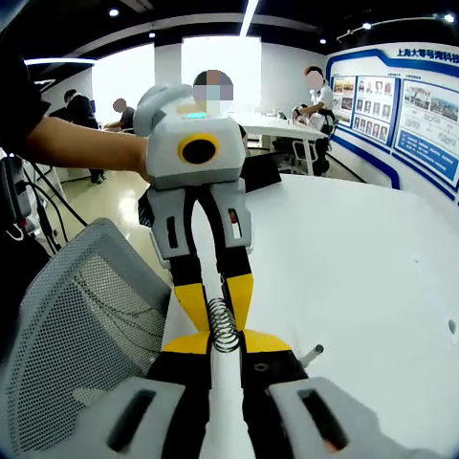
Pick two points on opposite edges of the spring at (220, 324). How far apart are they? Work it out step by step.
Physical size ≈ 1.6 cm
Edges: (210, 327), (234, 322)
Size in the image = √((234 - 210)² + (327 - 322)²) = 25 px
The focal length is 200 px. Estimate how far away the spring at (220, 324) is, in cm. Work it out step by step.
Depth = focal length · physical size / size in the image = 200 · 1.6 / 25 = 12.8 cm
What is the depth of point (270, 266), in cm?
36.5
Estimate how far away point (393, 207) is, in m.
0.576
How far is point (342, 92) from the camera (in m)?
2.644
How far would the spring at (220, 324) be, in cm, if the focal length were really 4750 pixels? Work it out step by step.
Depth = focal length · physical size / size in the image = 4750 · 1.6 / 25 = 304.0 cm
